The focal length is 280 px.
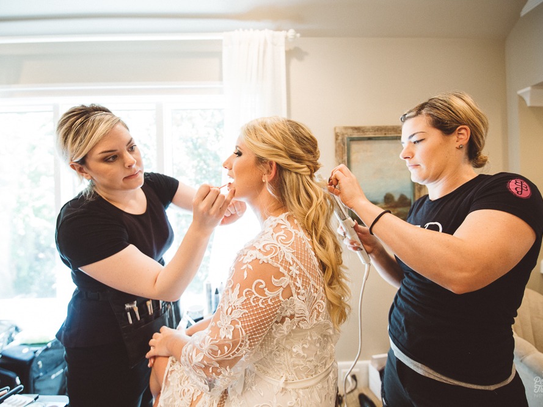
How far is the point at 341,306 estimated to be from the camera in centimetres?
93

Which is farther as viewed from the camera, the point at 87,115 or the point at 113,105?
the point at 113,105

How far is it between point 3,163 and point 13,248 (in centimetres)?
69

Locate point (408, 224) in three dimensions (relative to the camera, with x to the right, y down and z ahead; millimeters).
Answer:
(399, 62, 818)

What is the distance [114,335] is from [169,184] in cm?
70

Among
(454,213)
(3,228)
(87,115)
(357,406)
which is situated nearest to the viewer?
(454,213)

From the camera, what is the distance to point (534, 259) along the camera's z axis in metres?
0.82

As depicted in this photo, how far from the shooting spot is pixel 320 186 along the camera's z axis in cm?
102

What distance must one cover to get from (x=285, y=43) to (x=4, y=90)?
2.07 metres

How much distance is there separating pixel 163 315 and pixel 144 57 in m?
1.79

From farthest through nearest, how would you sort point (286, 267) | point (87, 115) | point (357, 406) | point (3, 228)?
point (3, 228), point (357, 406), point (87, 115), point (286, 267)

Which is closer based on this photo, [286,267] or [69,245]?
[286,267]

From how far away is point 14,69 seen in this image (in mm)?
2031

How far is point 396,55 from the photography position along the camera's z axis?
6.76 feet

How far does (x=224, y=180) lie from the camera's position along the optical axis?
188 centimetres

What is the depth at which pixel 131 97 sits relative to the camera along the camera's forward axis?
2053 millimetres

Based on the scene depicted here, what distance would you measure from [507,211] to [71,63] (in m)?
2.63

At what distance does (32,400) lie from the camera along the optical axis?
52.6 inches

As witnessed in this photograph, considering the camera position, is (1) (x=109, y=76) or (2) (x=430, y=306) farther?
(1) (x=109, y=76)

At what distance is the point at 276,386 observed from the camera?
796mm

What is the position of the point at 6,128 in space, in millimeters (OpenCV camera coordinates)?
(-2132, -604, 2253)

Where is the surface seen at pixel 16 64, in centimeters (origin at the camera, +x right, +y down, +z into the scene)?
(-185, -100, 203)

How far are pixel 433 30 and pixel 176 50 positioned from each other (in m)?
1.85
